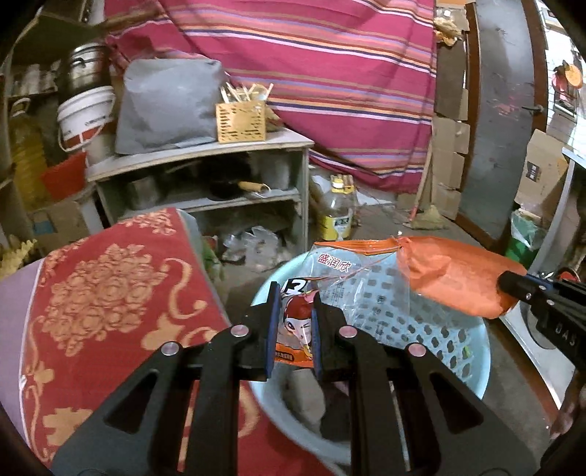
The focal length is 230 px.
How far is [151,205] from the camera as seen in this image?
0.729m

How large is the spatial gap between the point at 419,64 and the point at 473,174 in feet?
2.546

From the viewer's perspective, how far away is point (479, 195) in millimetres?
1076

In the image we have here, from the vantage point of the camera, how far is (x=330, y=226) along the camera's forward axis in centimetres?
103.3

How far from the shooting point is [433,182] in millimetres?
1288

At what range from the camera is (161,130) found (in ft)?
2.006

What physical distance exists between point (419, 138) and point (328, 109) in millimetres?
677

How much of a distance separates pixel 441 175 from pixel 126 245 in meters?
1.670

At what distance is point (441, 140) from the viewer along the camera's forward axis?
119.6cm

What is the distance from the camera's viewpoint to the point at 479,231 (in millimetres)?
1108

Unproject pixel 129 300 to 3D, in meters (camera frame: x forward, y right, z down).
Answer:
(0.212, -0.198, 0.081)

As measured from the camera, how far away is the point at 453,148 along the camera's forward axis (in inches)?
45.98

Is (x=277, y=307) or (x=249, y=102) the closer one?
(x=277, y=307)

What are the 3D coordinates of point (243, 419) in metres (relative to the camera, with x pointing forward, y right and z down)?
(0.122, -0.036, 0.137)

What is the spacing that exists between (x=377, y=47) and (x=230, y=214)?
113.8 centimetres

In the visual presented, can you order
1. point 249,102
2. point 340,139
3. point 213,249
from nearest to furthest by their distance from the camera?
1. point 249,102
2. point 213,249
3. point 340,139

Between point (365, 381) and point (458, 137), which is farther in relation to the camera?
point (458, 137)

